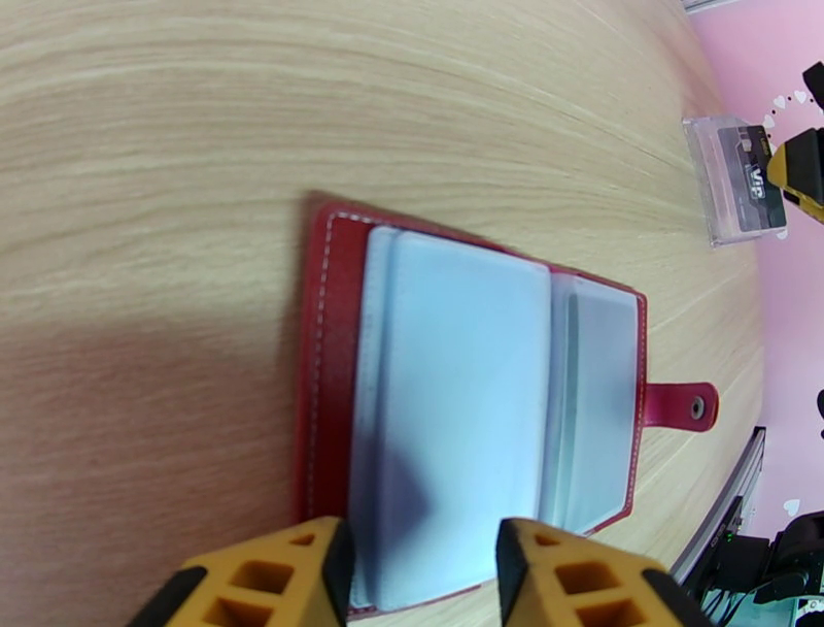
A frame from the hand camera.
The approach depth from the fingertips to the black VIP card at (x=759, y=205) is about 0.199m.
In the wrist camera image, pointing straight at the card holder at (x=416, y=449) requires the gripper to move up.
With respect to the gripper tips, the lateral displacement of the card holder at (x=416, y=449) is 0.002m to the left.
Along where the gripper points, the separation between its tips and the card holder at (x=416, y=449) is 0.017m.
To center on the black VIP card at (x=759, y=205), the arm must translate right.
